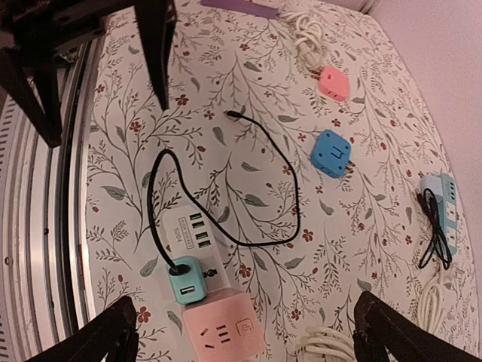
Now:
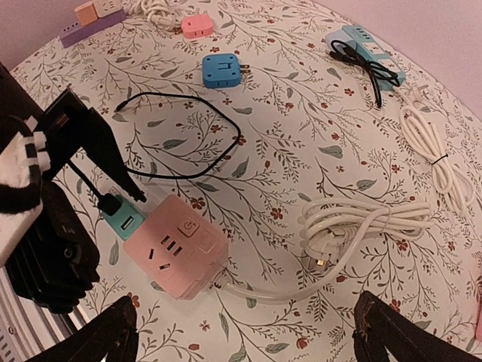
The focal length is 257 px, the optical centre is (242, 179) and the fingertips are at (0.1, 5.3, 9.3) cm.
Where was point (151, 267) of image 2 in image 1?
[199, 341]
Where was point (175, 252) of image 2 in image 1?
[223, 340]
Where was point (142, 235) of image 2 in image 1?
[204, 314]
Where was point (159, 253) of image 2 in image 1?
[211, 334]
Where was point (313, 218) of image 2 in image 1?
[317, 340]
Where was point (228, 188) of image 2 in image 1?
[275, 273]
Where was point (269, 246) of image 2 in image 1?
[274, 336]
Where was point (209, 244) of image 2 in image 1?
[251, 347]
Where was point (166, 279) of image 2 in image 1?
[205, 356]
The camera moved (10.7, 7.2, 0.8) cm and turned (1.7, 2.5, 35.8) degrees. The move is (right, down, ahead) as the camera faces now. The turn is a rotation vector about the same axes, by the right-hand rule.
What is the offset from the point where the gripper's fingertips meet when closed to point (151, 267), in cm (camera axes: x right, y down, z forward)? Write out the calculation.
Match in image 1: (199, 341)
Lens distortion: too large to triangulate
Depth ≈ 16.6 cm
Right of the camera ≈ -6.4 cm
Down from the camera ≈ 6.2 cm
Offset = (right, down, depth) − fingertips = (-6.4, 6.2, 16.6) − (0.1, 5.3, 9.3) = (-6.5, 0.9, 7.3) cm
If I closed now, would that point be between the fingertips? no
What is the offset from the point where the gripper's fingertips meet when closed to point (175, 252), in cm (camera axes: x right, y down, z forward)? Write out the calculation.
Match in image 1: (223, 340)
Lens distortion: too large to triangulate
Depth ≈ 17.2 cm
Right of the camera ≈ -4.7 cm
Down from the camera ≈ 5.1 cm
Offset = (right, down, depth) − fingertips = (-4.7, 5.1, 17.2) − (0.1, 5.3, 9.3) = (-4.8, -0.2, 7.9) cm
If I closed now, would that point be between the fingertips? no
